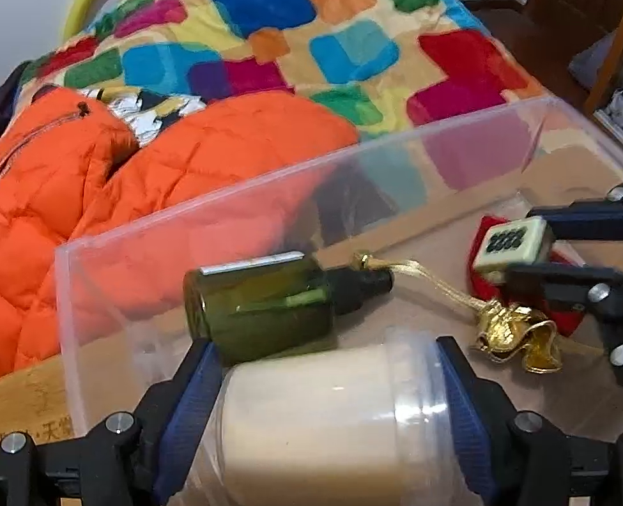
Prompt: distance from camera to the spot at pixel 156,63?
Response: Roughly 51.4 centimeters from the viewpoint.

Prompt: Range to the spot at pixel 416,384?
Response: About 9.9 centimeters from the camera.

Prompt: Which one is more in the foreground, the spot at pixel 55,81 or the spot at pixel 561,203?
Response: The spot at pixel 561,203 is in front.

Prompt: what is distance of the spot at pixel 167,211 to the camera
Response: Around 13.5 centimeters.

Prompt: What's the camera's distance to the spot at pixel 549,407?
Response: 15.2 centimeters, roughly.

